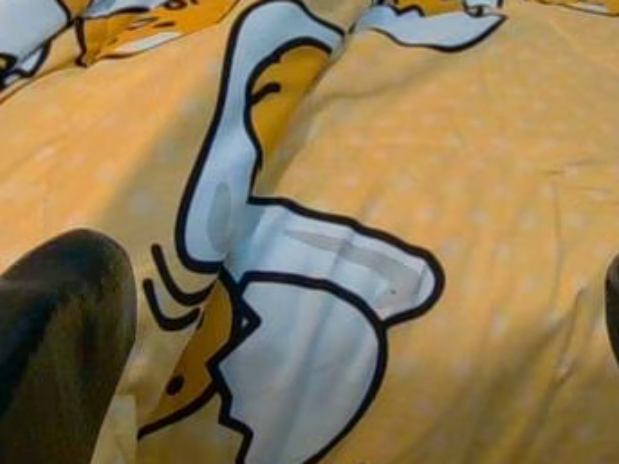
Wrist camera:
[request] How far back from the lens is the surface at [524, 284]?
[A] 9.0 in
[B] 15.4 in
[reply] [B]
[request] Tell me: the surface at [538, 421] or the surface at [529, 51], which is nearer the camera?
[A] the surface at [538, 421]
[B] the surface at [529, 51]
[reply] [A]
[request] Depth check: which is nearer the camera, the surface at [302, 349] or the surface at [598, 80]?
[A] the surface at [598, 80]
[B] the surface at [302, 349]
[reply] [B]
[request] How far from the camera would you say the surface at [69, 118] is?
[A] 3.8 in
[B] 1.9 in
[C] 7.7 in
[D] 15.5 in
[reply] [D]
